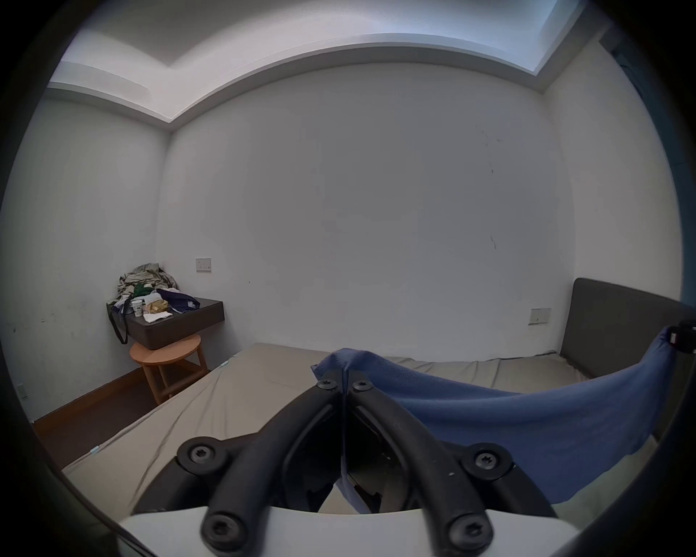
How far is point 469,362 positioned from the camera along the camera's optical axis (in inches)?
37.09

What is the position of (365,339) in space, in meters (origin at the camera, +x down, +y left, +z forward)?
(0.316, -0.093, 1.062)

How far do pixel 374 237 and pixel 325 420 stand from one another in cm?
96.6

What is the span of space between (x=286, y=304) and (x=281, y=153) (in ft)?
2.910

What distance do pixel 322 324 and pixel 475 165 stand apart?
3.916 ft

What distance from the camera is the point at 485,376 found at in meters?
0.786

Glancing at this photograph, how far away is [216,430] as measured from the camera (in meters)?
0.473

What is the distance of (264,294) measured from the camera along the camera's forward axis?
45.27 inches

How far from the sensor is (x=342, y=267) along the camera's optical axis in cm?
103.9

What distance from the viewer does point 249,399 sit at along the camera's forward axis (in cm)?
67.0

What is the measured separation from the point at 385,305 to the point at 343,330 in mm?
257

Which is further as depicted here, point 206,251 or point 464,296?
point 206,251

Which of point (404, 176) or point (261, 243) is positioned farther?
point (261, 243)

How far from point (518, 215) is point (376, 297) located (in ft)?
2.931

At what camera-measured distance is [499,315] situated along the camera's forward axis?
902 millimetres

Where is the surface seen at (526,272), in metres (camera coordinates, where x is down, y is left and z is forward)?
(-0.042, -0.959, 0.841)

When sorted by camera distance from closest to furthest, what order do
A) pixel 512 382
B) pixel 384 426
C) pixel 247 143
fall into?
pixel 384 426, pixel 512 382, pixel 247 143

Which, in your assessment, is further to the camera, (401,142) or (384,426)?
(401,142)

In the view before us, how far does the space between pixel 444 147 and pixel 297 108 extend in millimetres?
899

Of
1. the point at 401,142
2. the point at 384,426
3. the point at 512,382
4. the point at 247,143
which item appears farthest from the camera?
the point at 247,143

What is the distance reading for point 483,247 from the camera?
88.5cm

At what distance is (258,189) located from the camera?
1.077 m

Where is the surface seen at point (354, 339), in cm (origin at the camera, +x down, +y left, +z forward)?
(31.9, -3.4, 107.4)
